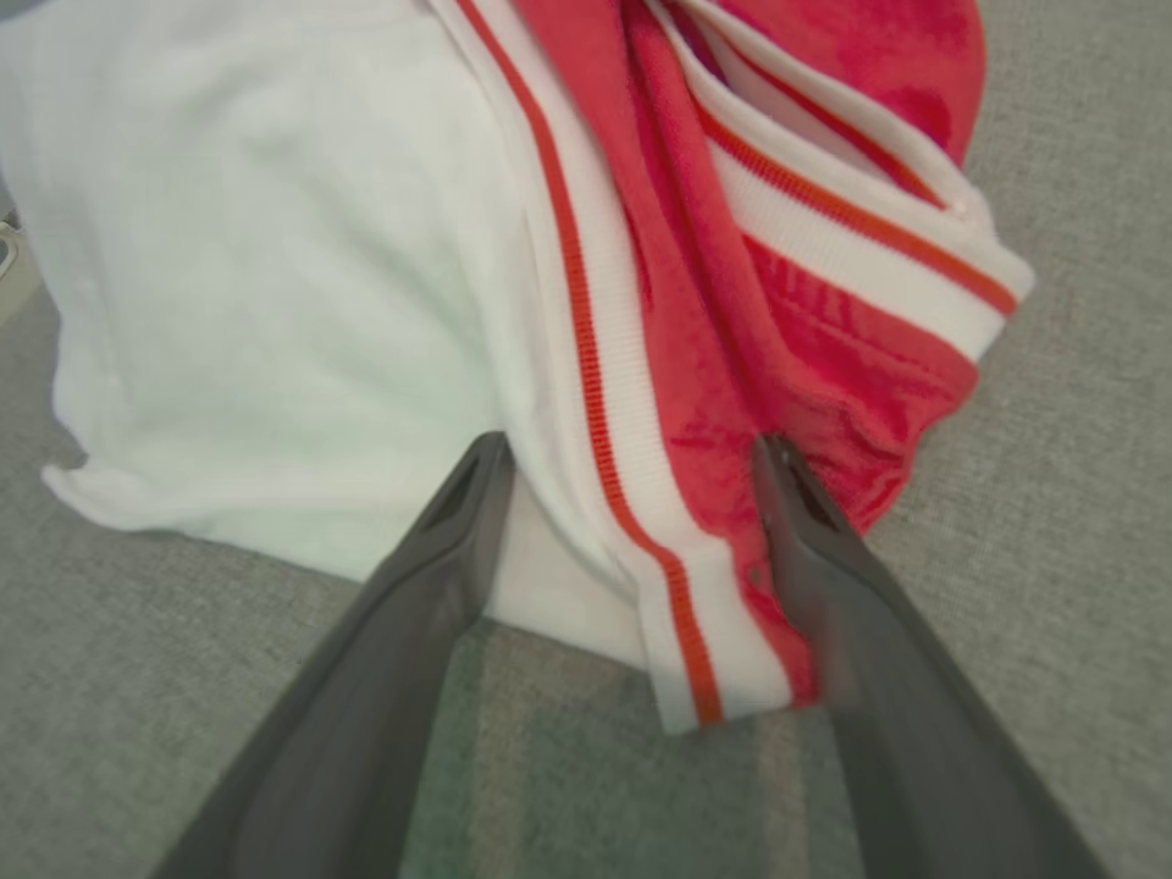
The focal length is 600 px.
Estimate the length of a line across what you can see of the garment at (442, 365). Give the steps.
Actual span ≈ 17.1 cm
Edge pixels: (57, 365), (972, 365)
Span in pixels = 972 - 57 = 915 px
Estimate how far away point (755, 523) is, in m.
0.100
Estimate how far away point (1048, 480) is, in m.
0.097
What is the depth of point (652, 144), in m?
0.105
